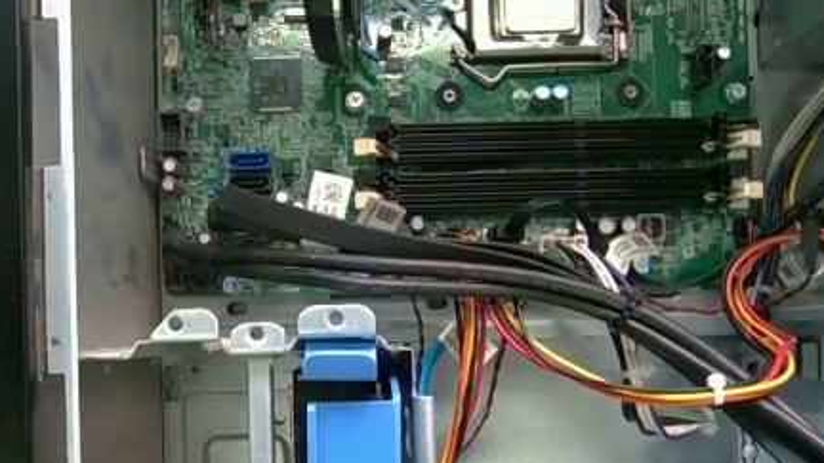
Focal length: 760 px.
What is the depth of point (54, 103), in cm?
16.1
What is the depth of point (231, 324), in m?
0.32
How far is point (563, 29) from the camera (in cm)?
30.8
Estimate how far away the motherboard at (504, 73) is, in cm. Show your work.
Real span: about 24.7 cm
Endpoints: (159, 73), (750, 73)
Span in the image = 750 - 159 = 591 px
Distance = focal length * real span / span in the image = 760 * 24.7 / 591 = 31.8 cm
